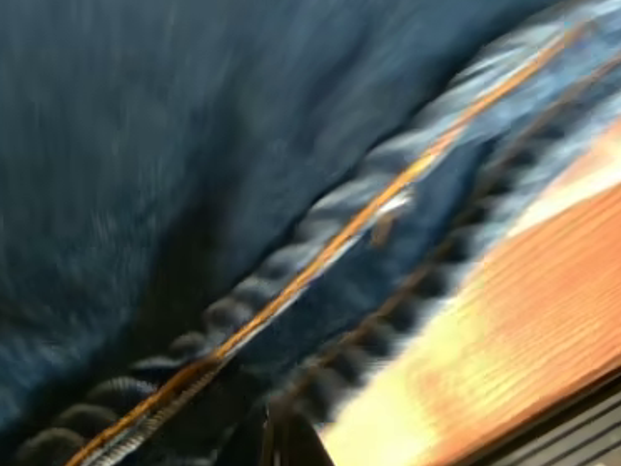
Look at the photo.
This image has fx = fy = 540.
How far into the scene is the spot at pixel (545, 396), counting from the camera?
416 mm
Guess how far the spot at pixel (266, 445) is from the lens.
81 mm
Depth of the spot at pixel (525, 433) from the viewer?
429 mm
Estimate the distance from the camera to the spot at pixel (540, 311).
378 mm
